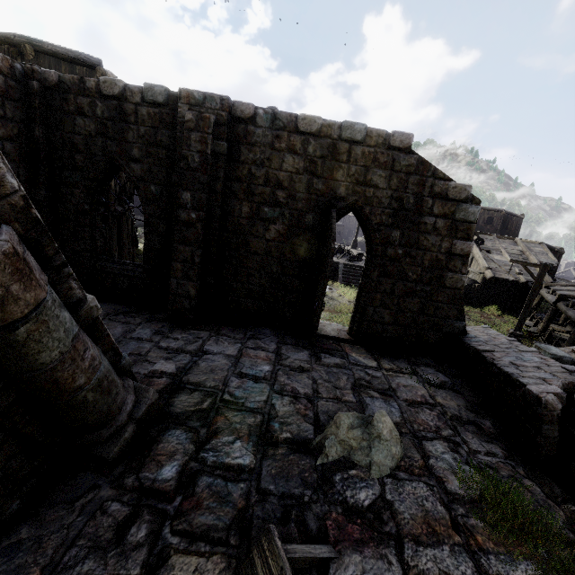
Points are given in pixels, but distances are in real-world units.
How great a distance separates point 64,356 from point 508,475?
22.4 ft

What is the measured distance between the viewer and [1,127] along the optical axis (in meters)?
6.95

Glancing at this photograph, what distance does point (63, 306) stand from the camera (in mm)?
2729

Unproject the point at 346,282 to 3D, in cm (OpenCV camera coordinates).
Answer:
(470, -39, 2294)

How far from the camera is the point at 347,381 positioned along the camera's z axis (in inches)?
271

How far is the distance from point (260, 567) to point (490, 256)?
28287 mm

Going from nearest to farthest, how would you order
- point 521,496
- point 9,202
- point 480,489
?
point 9,202 → point 521,496 → point 480,489

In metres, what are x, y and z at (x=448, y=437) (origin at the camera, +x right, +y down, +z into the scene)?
(3.14, 2.92, 5.61)

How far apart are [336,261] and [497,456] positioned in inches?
747

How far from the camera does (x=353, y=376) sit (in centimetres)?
713

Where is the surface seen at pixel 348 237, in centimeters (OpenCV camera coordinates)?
(1248, -1026, 5916)

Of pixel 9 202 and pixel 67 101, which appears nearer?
pixel 9 202

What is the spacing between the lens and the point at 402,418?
5.92 metres

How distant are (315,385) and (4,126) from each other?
9763 mm

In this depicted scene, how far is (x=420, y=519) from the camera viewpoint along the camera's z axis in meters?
3.95

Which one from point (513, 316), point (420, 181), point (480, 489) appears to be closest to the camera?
point (480, 489)

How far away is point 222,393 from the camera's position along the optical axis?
571cm

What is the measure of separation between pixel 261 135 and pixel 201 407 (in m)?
6.65

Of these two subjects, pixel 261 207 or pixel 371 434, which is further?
pixel 261 207

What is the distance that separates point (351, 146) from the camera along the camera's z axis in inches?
295

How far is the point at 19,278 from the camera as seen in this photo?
2.21 m

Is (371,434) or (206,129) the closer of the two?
(371,434)

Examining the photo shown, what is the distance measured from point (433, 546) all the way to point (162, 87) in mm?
10451
